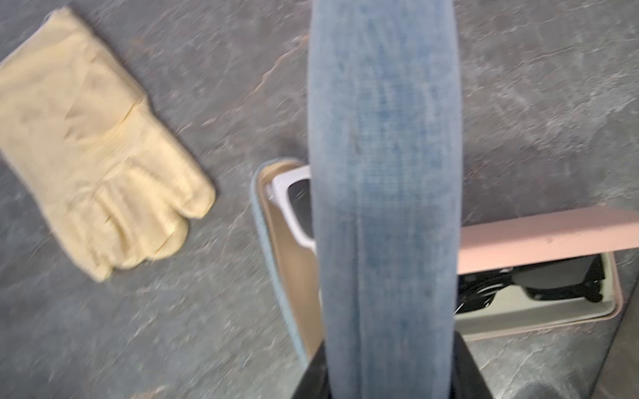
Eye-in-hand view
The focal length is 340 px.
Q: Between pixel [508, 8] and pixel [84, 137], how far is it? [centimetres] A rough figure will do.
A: around 42 cm
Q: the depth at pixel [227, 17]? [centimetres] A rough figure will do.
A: around 34 cm
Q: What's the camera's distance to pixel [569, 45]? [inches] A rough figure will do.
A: around 10 in
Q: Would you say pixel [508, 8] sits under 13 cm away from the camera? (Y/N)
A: N
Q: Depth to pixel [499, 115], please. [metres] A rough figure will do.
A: around 0.27 m
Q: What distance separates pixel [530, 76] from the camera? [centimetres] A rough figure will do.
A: around 27 cm
